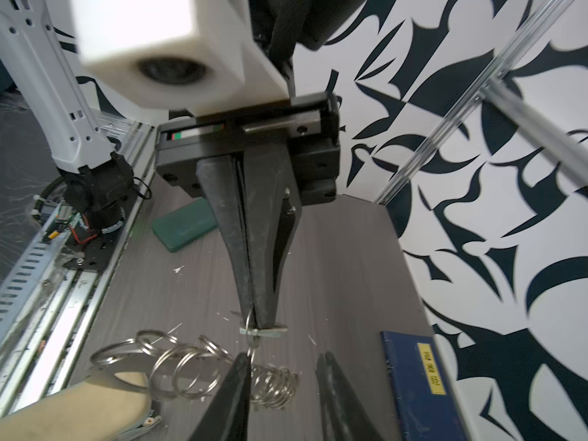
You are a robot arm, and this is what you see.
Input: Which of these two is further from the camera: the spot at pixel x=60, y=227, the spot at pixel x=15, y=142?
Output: The spot at pixel x=15, y=142.
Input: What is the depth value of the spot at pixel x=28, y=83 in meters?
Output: 0.282 metres.
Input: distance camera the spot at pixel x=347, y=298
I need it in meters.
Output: 0.581 metres.
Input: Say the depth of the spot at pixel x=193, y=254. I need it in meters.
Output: 0.501 metres.
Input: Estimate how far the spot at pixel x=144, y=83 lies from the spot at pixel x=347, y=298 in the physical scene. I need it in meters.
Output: 0.577 metres.
